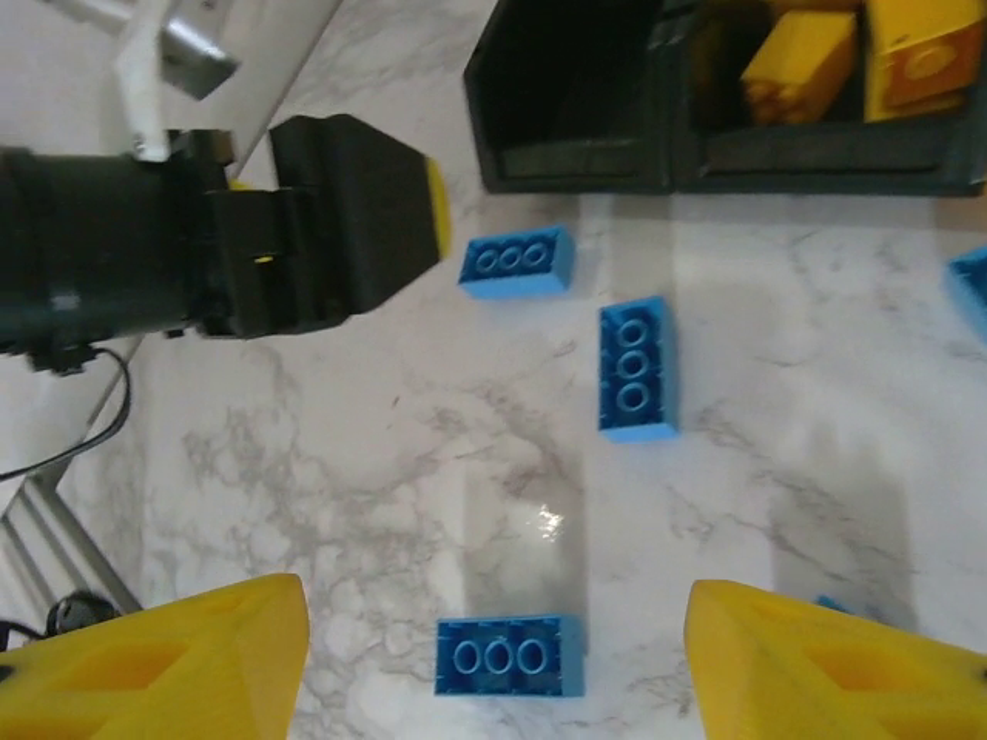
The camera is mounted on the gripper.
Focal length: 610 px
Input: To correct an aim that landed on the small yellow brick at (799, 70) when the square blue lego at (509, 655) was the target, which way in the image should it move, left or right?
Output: left
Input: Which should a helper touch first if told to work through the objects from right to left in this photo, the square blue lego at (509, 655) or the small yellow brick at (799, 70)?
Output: the small yellow brick
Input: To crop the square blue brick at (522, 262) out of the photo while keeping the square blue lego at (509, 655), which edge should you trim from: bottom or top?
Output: top
